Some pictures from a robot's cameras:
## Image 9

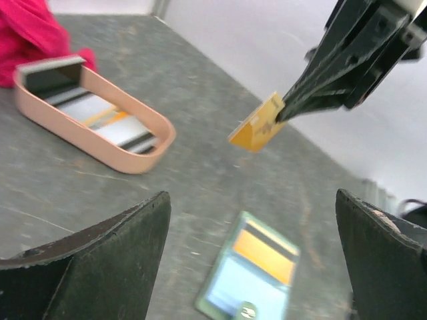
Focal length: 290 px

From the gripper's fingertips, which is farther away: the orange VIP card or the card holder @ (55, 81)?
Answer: The card holder.
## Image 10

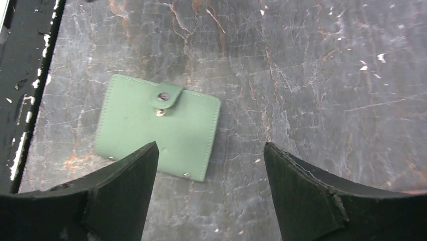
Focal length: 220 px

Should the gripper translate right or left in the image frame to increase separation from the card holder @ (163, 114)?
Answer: Right.
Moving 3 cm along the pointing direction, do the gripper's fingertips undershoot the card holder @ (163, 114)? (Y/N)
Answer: Y.
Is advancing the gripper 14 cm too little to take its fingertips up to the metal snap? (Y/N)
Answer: N.
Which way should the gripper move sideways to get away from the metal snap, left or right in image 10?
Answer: Right.
